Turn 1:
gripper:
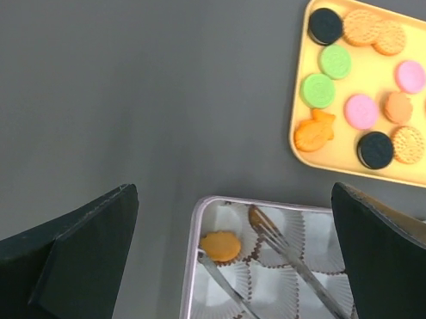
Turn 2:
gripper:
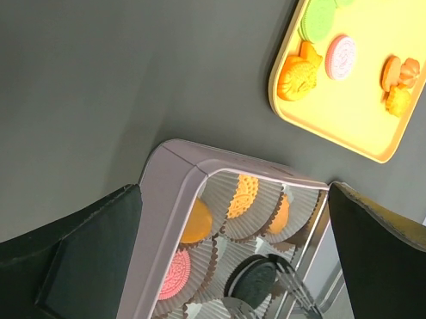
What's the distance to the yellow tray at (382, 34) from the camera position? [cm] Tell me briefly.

36.9 cm.

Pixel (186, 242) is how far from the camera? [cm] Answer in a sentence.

Pixel (186, 242) sits about 23.7 cm away.

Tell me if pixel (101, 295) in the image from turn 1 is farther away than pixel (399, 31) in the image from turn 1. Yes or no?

No.

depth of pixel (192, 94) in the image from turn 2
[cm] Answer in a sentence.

Pixel (192, 94) in the image from turn 2 sits about 24.2 cm away.

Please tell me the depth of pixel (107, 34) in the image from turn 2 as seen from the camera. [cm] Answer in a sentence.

That's 19.2 cm.

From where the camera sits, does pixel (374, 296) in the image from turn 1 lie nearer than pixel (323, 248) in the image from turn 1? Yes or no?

Yes.

